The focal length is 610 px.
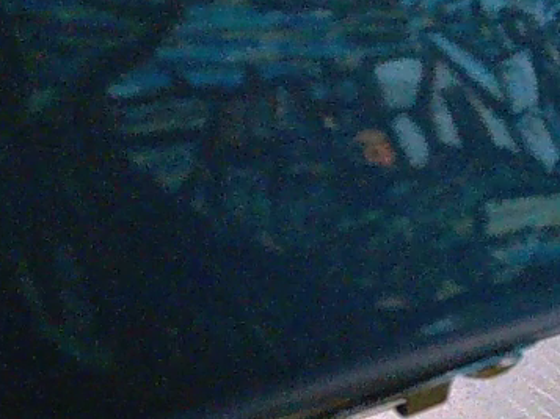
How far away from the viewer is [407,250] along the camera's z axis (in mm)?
57

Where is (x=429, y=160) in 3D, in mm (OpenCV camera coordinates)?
(15, -5, 61)

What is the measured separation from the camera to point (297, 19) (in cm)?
6.4

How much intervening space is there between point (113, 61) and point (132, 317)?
0.024m

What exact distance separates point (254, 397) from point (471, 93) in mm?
38

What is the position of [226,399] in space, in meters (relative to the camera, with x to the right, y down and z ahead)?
(-0.005, 0.016, 0.051)

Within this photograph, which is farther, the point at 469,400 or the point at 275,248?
the point at 469,400

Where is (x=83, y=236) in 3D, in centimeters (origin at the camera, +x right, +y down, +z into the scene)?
(-1.7, 0.2, 5.4)

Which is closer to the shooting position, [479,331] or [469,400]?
[479,331]

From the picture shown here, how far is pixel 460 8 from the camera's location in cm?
6.7

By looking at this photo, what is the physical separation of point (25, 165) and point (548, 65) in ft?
0.177

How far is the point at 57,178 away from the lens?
0.056 meters

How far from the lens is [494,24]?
2.62 inches

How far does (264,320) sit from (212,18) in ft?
0.100

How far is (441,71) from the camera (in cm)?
6.4

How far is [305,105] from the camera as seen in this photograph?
61mm

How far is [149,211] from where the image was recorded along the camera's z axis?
0.183ft

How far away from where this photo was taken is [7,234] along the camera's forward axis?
5.3 centimetres

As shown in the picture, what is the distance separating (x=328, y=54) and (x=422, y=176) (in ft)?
0.052

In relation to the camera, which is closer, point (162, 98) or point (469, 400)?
point (162, 98)
